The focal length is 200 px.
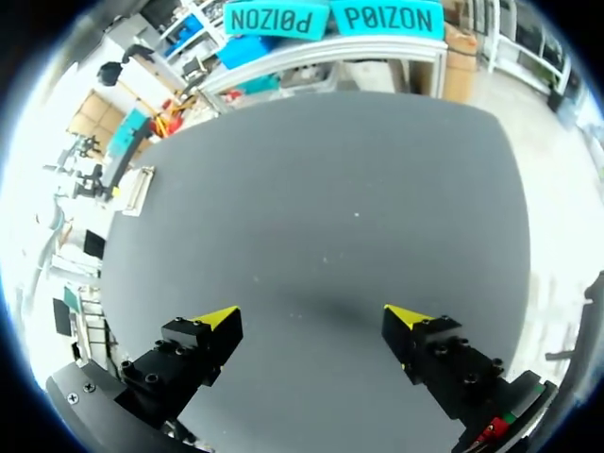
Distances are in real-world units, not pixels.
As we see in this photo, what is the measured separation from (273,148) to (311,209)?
0.427 ft

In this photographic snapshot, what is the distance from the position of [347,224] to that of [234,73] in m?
0.811

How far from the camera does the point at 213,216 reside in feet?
0.931

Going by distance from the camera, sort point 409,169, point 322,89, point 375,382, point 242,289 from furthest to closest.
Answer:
1. point 322,89
2. point 242,289
3. point 409,169
4. point 375,382

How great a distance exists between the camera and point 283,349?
194 millimetres

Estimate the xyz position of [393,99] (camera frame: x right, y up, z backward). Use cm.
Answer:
(12.9, 21.6, -24.8)

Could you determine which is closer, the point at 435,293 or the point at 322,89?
the point at 435,293

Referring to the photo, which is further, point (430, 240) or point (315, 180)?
point (315, 180)

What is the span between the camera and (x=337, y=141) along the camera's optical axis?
25.2 centimetres

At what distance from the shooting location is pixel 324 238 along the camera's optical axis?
0.714 ft

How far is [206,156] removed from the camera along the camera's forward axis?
34.8cm

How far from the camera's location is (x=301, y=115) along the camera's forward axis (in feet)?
0.958

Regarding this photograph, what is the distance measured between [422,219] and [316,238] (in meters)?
0.118

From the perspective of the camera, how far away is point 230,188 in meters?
0.289

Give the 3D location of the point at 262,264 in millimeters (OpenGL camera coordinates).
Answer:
(-59, -36, -232)

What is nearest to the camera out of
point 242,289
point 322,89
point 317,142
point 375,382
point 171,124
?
point 375,382

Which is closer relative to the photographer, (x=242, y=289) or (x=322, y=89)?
(x=242, y=289)

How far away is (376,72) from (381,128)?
84.2 centimetres

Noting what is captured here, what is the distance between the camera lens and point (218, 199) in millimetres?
291

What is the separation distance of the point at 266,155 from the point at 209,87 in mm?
757

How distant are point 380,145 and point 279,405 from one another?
34.9cm

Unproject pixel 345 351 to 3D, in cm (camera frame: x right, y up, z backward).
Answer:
(3.4, -11.8, -17.5)

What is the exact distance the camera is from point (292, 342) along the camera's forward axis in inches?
7.65
